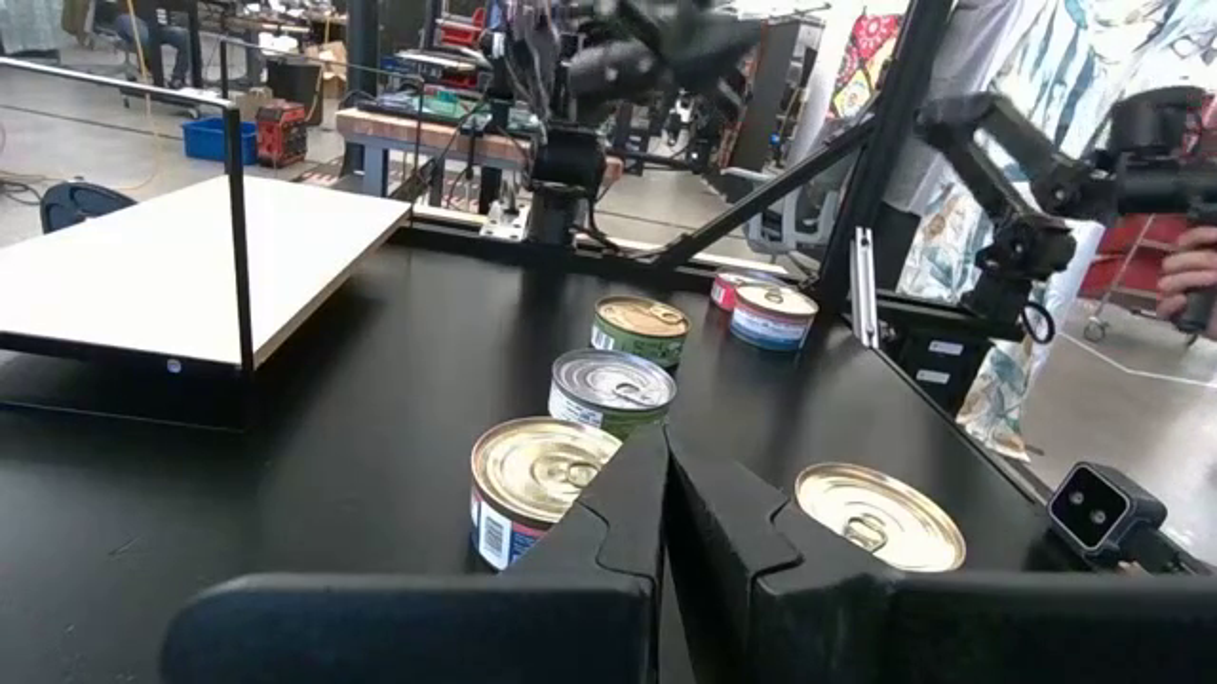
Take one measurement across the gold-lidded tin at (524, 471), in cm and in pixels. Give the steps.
Real span: about 7.4 cm
Opposite edges: (474, 533), (566, 422)
Span in the image = sqrt((566 - 474)^2 + (533 - 422)^2) = 144 px
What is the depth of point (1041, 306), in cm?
82.6
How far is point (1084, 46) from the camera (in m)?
1.76
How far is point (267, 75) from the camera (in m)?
3.87
